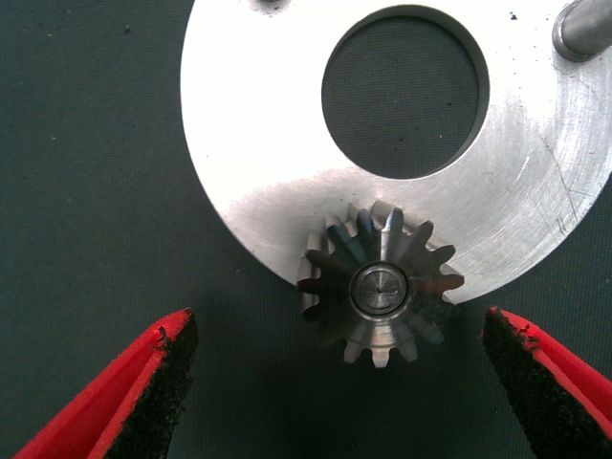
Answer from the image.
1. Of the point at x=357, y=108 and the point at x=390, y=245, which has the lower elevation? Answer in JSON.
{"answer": "point at x=357, y=108"}
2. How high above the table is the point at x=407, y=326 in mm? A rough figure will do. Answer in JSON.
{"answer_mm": 36}
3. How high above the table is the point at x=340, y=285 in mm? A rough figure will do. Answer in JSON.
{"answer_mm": 34}
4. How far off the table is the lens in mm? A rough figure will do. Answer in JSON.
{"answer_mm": 125}
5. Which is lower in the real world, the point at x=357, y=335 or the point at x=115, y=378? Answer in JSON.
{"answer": "point at x=357, y=335"}
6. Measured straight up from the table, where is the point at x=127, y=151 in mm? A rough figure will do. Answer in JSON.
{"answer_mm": 0}
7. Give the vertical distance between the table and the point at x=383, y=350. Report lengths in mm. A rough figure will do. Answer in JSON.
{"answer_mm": 36}
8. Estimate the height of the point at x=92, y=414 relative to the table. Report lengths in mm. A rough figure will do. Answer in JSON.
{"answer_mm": 66}
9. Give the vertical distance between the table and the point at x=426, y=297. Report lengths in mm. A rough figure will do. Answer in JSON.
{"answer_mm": 35}
